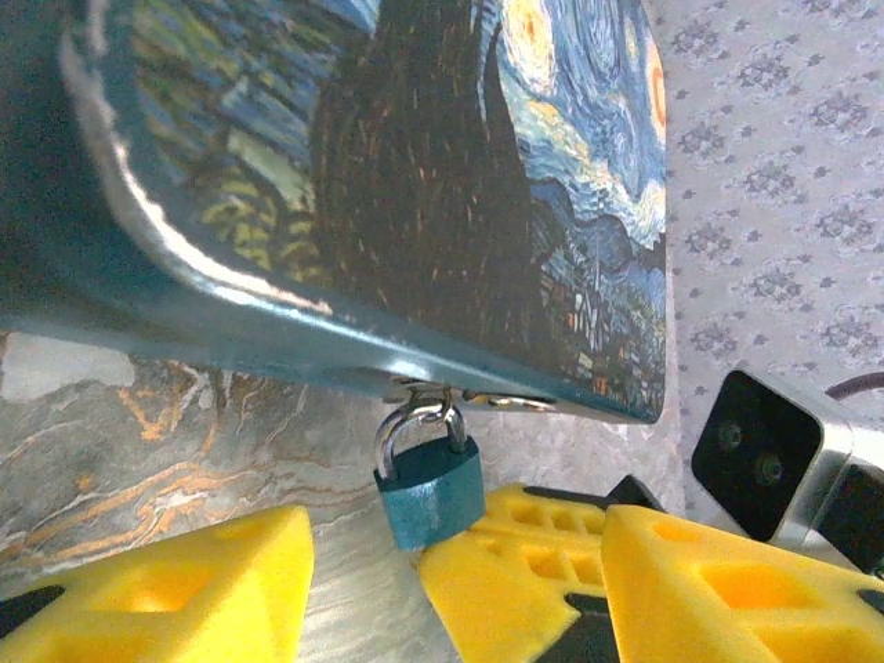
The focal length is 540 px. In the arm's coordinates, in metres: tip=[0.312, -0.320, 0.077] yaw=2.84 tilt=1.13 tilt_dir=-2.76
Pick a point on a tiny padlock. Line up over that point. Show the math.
Tiny padlock: at (431, 486)
Going straight down, the gripper lands at: (231, 505)
Offset right in the image ~ 0.021 m
Offset up in the image ~ 0.006 m
Image right, in the arm's axes = (cos(yaw), sin(yaw)) = (cos(2.84), sin(2.84)) = (-0.955, 0.297)
Image up, in the arm's axes = (-sin(yaw), cos(yaw)) = (-0.297, -0.955)
Move = offset right * image right + offset up * image up = 0.021 * (-0.955, 0.297) + 0.006 * (-0.297, -0.955) = (-0.022, 0.001) m
New position = tip + move = (0.312, -0.320) + (-0.022, 0.001) = (0.290, -0.319) m
Distance to move = sqrt((-0.022)**2 + 0.001**2) = 0.022 m
Lined up before the move (within 0.02 m)? 0.022 >= 0.02, so no
